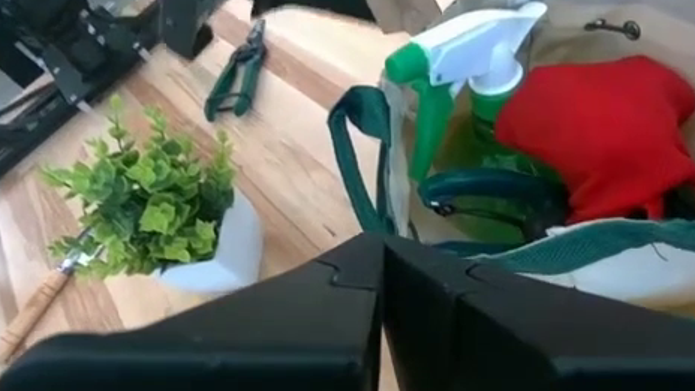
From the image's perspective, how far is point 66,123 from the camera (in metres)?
0.644

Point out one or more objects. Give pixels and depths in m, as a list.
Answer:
- green spray bottle (454, 62): 0.221 m

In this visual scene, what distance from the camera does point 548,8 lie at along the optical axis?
248mm

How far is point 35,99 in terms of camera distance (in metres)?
0.697

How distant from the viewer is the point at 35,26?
57.2cm

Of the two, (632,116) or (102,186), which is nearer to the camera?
(632,116)

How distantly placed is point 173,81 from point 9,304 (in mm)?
303

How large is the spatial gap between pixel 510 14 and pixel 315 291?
0.214m

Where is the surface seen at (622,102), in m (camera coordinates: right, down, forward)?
(0.127, -0.043, 0.226)

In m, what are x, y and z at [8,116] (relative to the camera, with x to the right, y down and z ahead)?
(-0.510, -0.119, 0.710)

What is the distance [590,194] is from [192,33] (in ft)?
0.676

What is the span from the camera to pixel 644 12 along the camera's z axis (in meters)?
0.238

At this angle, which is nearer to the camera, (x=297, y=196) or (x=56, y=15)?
(x=297, y=196)

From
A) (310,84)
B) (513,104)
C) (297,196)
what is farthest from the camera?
(310,84)

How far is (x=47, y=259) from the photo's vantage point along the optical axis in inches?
19.87

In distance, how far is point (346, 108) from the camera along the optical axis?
0.252 m

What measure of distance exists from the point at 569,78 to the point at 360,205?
11.9 centimetres

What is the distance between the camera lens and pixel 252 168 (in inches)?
18.20
